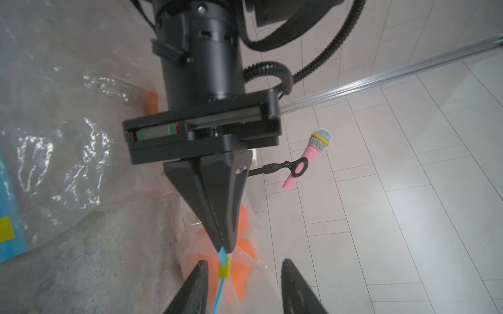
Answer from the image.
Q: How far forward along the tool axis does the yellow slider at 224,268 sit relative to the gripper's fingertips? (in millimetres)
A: around 28 millimetres
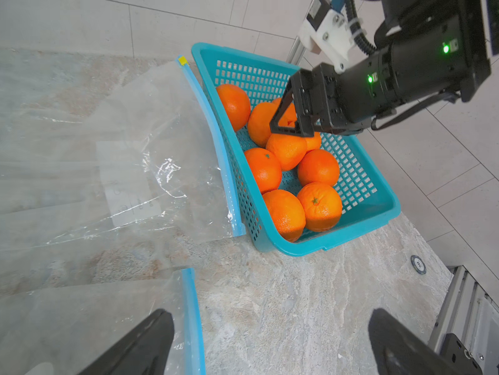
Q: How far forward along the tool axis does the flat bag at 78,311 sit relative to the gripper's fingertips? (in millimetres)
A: around 68 millimetres
